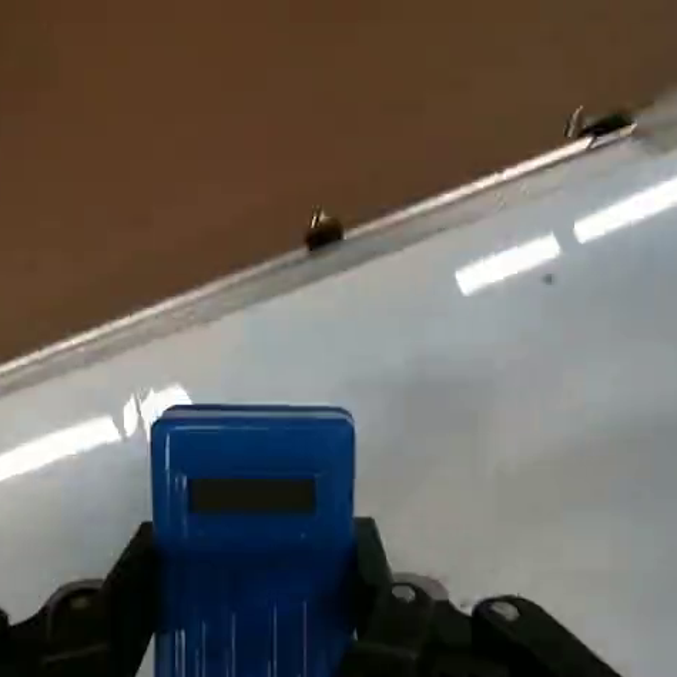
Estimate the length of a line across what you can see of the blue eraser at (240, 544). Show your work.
Actual size ~ 4.7 cm
Edges: (157, 544), (354, 544)
Apparent size = 354 - 157 = 197 px
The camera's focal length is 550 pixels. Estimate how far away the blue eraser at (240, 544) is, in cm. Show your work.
Depth = focal length * actual size / apparent size = 550 * 4.7 / 197 = 13.1 cm
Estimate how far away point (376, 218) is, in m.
0.231
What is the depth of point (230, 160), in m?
0.257
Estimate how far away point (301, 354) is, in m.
0.239
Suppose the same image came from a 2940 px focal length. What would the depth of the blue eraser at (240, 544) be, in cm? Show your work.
Depth = focal length * actual size / apparent size = 2940 * 4.7 / 197 = 70.1 cm
